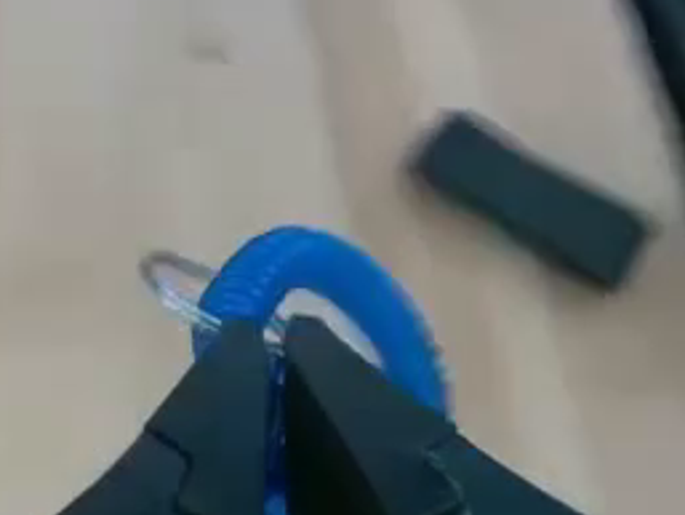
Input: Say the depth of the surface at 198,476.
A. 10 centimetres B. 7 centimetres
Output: B
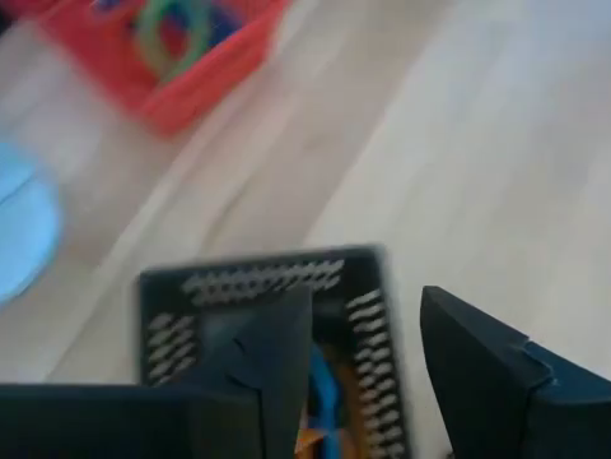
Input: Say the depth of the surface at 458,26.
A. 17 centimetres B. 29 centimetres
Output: B
